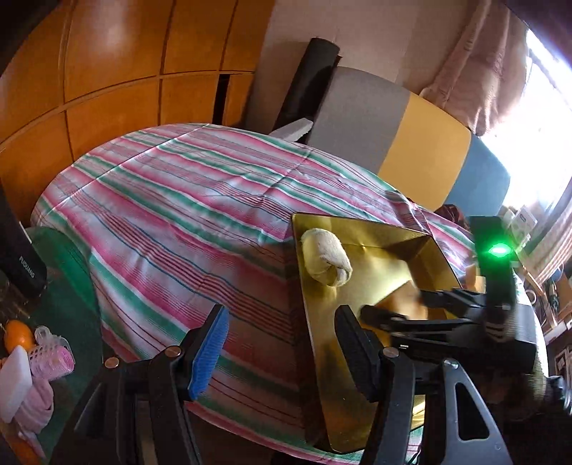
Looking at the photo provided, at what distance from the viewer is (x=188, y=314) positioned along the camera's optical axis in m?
0.21

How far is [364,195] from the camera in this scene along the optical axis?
1.557 ft

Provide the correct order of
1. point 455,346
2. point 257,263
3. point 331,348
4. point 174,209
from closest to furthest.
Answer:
point 455,346 → point 331,348 → point 257,263 → point 174,209

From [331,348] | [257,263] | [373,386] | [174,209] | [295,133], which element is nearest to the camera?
[373,386]

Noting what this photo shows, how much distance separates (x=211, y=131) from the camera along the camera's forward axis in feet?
1.79

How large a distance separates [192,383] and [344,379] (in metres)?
0.19

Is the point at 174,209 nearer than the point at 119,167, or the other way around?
the point at 174,209

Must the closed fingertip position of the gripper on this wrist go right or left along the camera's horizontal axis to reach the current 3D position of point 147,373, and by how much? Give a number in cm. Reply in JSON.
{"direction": "left", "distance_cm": 5.2}

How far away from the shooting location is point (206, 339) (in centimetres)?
8.7

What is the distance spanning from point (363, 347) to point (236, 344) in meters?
0.16

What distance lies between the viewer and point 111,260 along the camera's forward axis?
0.723ft

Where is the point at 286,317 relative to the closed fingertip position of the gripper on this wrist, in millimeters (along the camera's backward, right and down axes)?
(-108, 6, 41)

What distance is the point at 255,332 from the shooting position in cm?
21.7

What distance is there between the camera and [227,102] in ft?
3.06

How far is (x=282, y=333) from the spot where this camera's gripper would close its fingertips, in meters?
0.11

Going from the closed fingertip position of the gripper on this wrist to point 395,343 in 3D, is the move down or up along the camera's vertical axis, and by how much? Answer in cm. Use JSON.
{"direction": "down", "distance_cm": 2.9}

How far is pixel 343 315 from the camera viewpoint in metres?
0.10

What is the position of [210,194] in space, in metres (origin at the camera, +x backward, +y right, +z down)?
(-0.353, -0.121, -0.094)

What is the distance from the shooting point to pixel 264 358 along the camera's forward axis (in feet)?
0.66

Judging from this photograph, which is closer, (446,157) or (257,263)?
(257,263)

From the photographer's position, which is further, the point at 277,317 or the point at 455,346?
the point at 277,317

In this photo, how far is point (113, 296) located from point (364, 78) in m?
1.17

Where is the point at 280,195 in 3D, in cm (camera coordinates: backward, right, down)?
(-39.0, -0.1, -9.8)

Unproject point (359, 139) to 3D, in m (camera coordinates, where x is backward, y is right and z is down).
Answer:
(-0.885, 0.364, -0.513)

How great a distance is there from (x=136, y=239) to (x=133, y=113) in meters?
0.60

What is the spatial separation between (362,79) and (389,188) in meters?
0.68

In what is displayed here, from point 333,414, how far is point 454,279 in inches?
11.00
